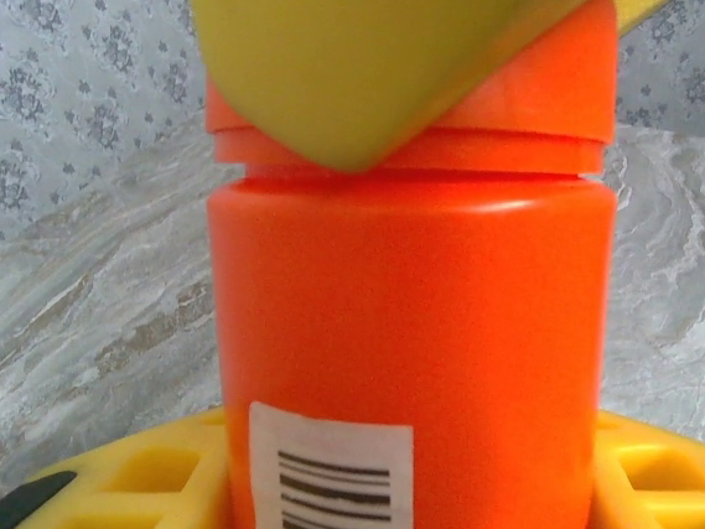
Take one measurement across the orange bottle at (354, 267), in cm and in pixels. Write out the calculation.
Physical size ~ 4.4 cm
Edge pixels: (213, 267), (607, 267)
Apparent size = 607 - 213 = 394 px
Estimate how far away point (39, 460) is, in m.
0.296
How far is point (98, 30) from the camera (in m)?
0.506
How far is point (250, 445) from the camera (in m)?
0.055
